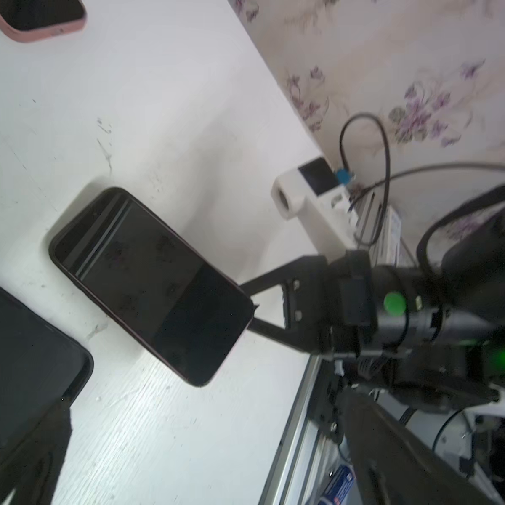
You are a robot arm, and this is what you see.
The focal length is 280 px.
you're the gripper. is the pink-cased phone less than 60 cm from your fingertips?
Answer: yes
